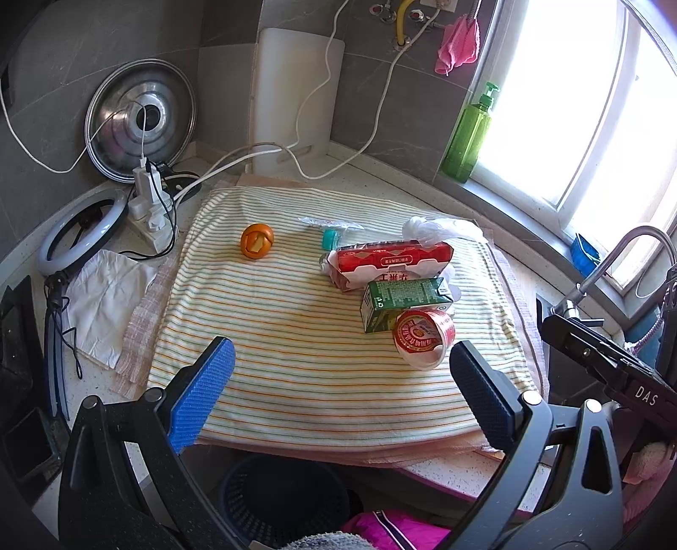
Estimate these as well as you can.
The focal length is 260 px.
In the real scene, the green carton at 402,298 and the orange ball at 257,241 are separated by 22.3 centimetres, point to point.
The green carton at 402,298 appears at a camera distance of 30.1 centimetres.
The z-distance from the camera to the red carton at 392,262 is 29.4 centimetres.
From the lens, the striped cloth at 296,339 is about 31.2 centimetres away.
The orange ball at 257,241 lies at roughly 37.5 centimetres from the camera.
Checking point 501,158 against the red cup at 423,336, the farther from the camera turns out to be point 501,158.
